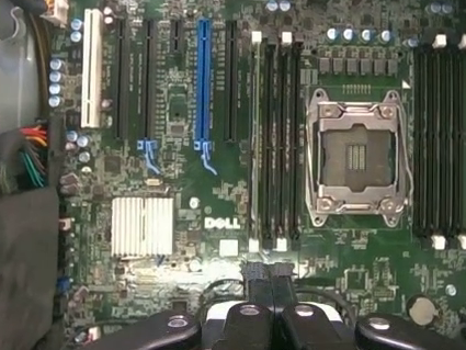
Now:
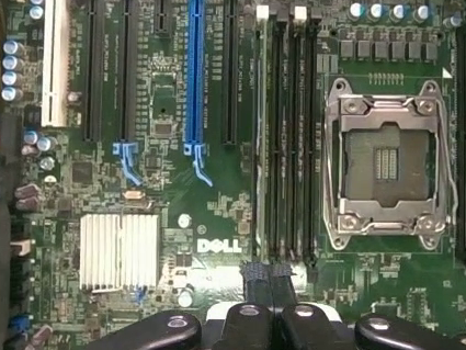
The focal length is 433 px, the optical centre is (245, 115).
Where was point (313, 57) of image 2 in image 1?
[297, 72]
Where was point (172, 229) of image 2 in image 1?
[184, 210]
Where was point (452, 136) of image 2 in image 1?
[410, 135]
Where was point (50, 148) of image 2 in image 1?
[87, 145]
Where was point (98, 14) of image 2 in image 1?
[125, 38]
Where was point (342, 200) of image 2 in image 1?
[320, 186]
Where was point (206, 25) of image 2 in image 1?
[212, 46]
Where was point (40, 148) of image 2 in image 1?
[79, 145]
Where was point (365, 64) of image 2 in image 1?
[339, 77]
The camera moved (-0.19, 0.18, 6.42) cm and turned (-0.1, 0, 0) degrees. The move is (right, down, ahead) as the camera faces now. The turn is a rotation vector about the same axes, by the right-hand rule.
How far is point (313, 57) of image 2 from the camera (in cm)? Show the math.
In image 1: (297, 72)
Lens distortion: small
Without the rotation = (297, 72) rotated by (0.1, 0, 0) degrees = (297, 71)
Disparity in x = 297 - 313 = -16 px
Pixels from centre = 297 - 245 = 52 px
Depth = (focal length * move right - pixels from centre * move ahead) / disparity = (433 * (-0.19) - 52 * 6.42) / (-16) = (-82.27 - 333.84) / (-16) = -416.11 / (-16) = 26.0 cm
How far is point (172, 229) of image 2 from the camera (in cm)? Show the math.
In image 1: (184, 210)
Lens distortion: small
Without the rotation = (184, 210) rotated by (0.1, 0, 0) degrees = (184, 209)
Disparity in y = 209 - 229 = -20 px
Pixels from centre = 209 - 115 = 94 px
Depth = (focal length * move down - pixels from centre * move ahead) / disparity = (433 * 0.18 - 94 * 6.42) / (-20) = (77.94 - 603.48) / (-20) = -525.54 / (-20) = 26.3 cm
